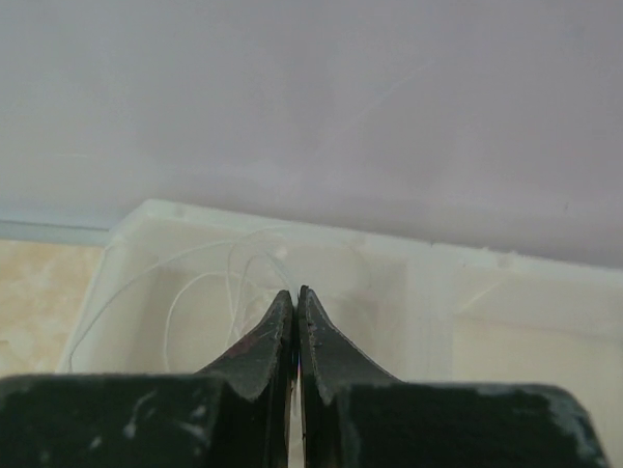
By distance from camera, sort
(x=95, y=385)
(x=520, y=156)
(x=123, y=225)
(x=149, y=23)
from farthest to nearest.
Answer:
(x=123, y=225) → (x=520, y=156) → (x=149, y=23) → (x=95, y=385)

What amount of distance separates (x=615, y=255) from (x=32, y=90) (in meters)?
0.350

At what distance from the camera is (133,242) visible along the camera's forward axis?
0.223 meters

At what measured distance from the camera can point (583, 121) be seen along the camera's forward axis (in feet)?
0.555

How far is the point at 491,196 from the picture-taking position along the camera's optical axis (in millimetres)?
223

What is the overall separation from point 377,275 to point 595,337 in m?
0.160

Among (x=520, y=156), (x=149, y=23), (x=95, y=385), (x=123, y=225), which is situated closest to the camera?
(x=95, y=385)

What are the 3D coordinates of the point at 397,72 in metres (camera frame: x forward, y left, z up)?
(0.152, -0.032, 0.060)

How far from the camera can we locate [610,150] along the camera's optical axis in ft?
0.605

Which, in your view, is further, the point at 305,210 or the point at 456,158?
the point at 305,210

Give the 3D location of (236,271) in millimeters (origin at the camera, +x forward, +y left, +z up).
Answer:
(240, 44, -22)

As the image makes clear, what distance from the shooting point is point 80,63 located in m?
0.157

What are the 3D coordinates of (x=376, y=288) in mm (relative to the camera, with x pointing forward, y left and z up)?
(221, -36, -30)

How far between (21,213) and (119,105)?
0.154 meters

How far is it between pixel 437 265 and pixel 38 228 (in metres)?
0.262

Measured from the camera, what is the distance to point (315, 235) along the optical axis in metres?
0.198

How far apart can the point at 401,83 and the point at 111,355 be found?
194 mm

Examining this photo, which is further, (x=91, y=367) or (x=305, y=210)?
(x=305, y=210)

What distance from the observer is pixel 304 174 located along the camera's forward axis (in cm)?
21.5

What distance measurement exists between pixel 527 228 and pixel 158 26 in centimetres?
22.7

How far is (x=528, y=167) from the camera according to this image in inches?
7.81

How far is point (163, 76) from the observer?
0.526ft

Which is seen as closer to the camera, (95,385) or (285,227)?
(95,385)
